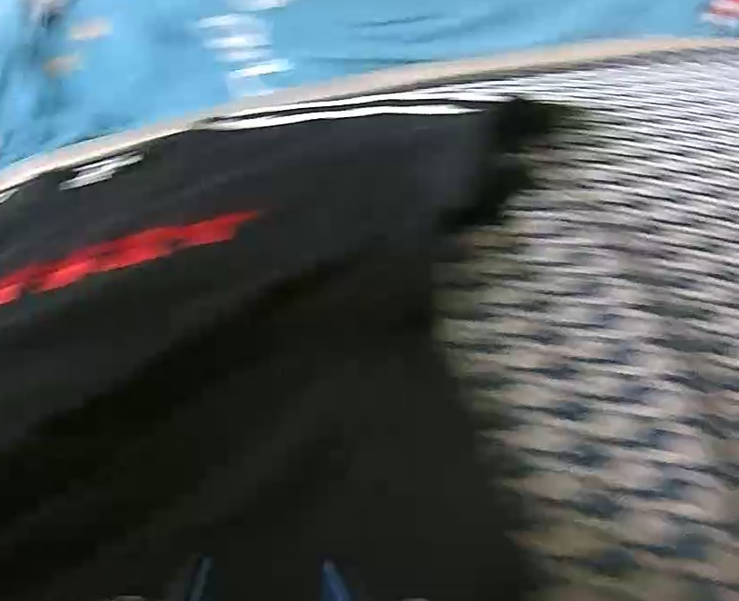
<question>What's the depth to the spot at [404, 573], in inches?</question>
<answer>7.6 inches</answer>
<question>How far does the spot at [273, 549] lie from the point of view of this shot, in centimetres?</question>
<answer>20.7 centimetres</answer>
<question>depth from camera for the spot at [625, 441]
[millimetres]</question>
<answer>219 millimetres</answer>
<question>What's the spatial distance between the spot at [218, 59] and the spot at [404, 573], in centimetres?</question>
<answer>45.1 centimetres</answer>
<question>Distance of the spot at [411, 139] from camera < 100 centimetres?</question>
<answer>yes</answer>
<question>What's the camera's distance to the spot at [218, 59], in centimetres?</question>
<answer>52.1 centimetres</answer>
